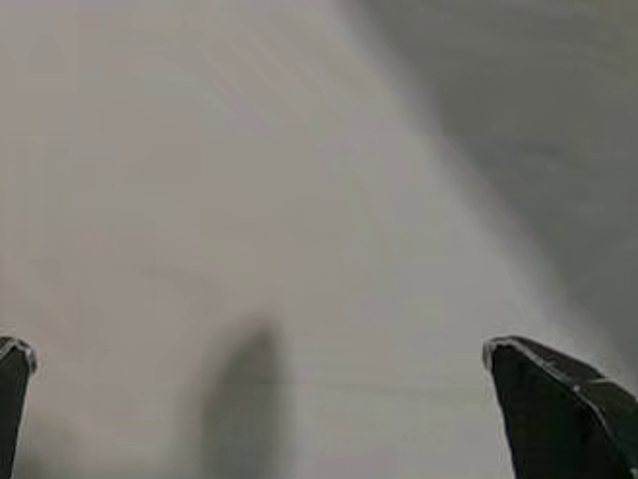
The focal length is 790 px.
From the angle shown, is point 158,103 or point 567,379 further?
point 158,103

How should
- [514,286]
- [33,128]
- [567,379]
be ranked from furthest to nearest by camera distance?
[514,286] → [33,128] → [567,379]

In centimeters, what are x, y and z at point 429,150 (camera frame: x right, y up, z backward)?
(2.9, 2.4, -21.9)

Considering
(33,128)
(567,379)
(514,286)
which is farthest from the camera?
(514,286)

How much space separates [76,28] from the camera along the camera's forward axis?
16.4cm

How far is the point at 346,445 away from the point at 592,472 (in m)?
0.093

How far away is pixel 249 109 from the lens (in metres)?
0.186

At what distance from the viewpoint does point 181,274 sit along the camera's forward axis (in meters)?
0.164

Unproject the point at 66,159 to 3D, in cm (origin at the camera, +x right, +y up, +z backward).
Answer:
(-5.1, 1.6, -15.5)

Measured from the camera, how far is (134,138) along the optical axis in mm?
164

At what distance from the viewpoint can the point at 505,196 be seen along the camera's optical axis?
23.0 cm

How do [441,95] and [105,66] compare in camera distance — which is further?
[441,95]

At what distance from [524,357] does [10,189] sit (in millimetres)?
99

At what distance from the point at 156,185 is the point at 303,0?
0.075m

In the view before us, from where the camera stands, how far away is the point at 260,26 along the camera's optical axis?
7.76 inches

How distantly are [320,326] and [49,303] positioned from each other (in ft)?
0.203

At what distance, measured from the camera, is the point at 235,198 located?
175 millimetres

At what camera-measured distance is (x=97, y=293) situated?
0.506 ft

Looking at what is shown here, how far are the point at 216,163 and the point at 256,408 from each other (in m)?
0.054

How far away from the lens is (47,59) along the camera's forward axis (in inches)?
6.22

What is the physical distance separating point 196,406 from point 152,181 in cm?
4.8

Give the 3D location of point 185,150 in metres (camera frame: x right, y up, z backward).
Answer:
(-0.030, 0.020, -0.171)
